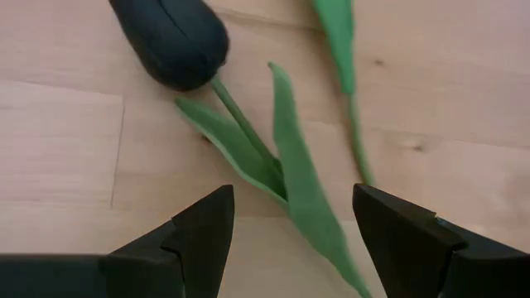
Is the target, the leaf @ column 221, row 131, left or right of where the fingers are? Left.
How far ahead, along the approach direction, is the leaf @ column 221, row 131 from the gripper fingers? Roughly 2.1 centimeters.
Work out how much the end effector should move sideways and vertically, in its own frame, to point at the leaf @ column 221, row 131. Left 3.1 centimeters, up 2.2 centimeters.
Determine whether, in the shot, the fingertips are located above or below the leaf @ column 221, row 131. Below.
